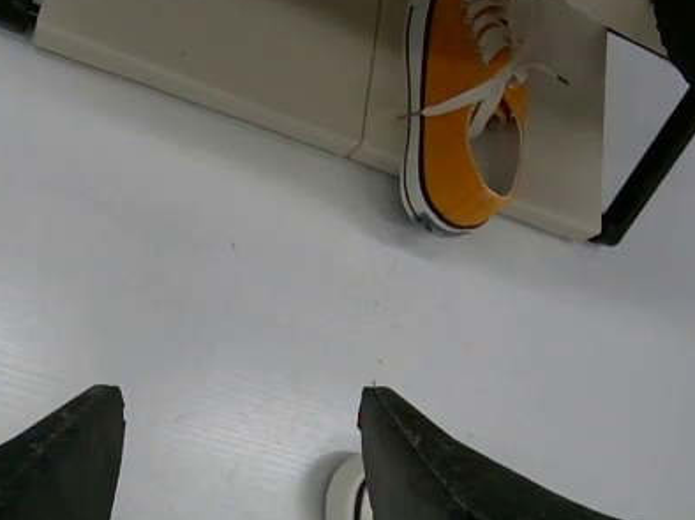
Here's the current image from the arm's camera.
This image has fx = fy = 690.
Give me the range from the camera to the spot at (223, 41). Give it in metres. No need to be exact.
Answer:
~0.47 metres
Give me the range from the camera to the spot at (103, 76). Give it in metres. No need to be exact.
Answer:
~0.45 metres
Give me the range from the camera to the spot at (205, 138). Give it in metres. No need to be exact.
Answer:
~0.48 metres
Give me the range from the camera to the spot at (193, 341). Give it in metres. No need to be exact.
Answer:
~0.44 metres
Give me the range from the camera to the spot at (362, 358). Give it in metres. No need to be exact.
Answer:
~0.49 metres
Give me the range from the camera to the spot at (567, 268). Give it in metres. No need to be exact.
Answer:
~0.61 metres
